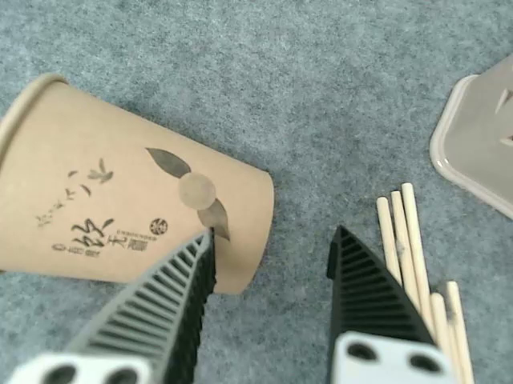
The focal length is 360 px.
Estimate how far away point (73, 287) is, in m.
0.166
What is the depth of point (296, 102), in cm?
20.7
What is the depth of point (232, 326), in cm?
17.6
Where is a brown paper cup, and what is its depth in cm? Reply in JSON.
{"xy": [106, 190], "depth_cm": 12.1}
